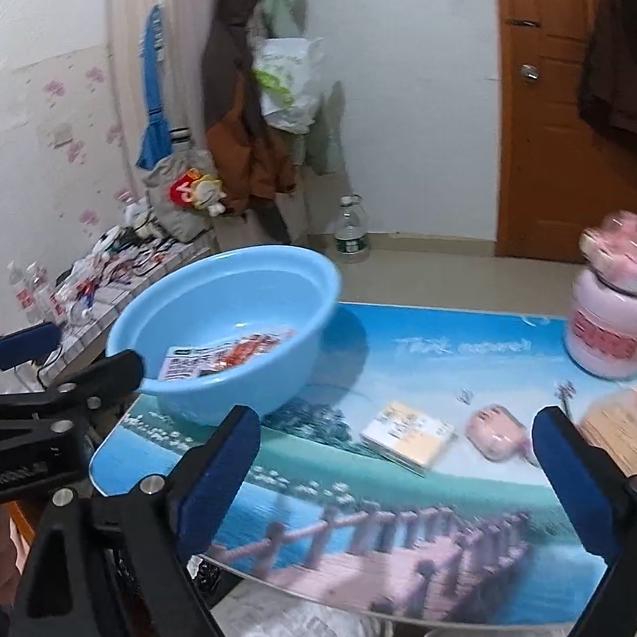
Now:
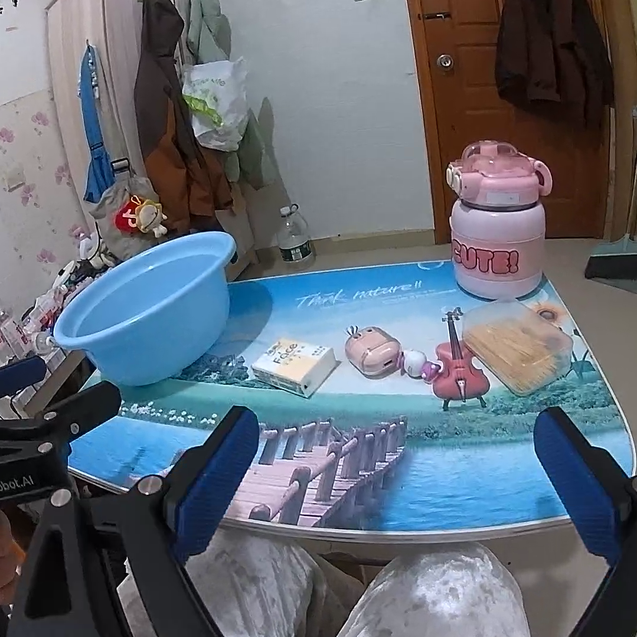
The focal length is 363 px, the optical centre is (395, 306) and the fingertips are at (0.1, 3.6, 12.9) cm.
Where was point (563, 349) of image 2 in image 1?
out of view
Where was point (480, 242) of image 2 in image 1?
[609, 324]
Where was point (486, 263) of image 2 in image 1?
[608, 345]
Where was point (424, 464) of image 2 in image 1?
[545, 560]
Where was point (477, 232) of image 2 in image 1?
[607, 314]
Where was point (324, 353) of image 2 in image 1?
[450, 433]
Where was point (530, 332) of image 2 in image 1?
[636, 422]
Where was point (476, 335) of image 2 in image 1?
[592, 422]
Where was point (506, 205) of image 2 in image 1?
out of view
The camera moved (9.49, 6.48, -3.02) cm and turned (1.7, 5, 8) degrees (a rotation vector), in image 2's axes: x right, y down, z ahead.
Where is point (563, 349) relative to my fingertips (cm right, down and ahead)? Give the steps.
Match in image 1: out of view, so can't triangulate
Depth by eye ≈ 30.6 cm
Right of the camera ≈ 15.4 cm
Down from the camera ≈ 4.0 cm
Offset = (right, down, depth) - fingertips = (15.4, 4.0, 30.6) - (0.1, 3.6, 12.9) = (15.3, 0.4, 17.7) cm
If I closed now, would that point be between the fingertips? no
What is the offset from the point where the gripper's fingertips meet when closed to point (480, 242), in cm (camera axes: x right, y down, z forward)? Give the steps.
Match in image 1: (609, 324)
Lens distortion: too large to triangulate
Depth by eye ≈ 35.4 cm
Right of the camera ≈ 8.5 cm
Down from the camera ≈ -6.5 cm
Offset = (right, down, depth) - fingertips = (8.5, -6.5, 35.4) - (0.1, 3.6, 12.9) = (8.4, -10.1, 22.5) cm
If I closed now, would that point be between the fingertips? no
